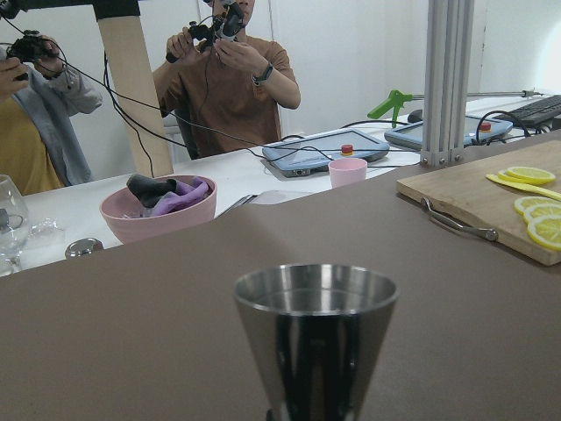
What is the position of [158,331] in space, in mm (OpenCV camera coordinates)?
(-110, 106, 364)

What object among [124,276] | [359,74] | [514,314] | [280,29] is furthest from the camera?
[359,74]

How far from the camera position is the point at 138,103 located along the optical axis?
101.7 cm

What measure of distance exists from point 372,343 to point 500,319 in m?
0.212

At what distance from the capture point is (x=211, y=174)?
1.086m

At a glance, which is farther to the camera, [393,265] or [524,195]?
[524,195]

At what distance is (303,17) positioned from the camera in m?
2.480

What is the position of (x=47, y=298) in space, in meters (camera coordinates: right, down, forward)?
(-0.246, 0.090, 0.429)

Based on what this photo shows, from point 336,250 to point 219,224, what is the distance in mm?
173

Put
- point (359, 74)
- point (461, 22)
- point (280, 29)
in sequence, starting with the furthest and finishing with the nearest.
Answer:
point (359, 74) > point (280, 29) > point (461, 22)

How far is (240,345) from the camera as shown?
33.8 centimetres

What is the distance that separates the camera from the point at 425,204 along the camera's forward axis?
1.735 ft

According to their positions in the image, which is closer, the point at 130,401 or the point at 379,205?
the point at 130,401

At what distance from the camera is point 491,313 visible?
0.342 m

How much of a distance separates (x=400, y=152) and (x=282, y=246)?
71.9 centimetres

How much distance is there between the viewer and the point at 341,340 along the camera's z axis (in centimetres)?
16.6

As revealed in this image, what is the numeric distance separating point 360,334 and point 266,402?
14.5 cm

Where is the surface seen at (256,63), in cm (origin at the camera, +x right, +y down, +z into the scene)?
(-7.2, -44.0, 120.1)

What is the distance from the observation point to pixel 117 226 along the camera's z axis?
624 mm

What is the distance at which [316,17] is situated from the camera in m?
2.511

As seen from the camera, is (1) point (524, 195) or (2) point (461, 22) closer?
(1) point (524, 195)

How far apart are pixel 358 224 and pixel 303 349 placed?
1.177 ft

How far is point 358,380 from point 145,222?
1.605 ft
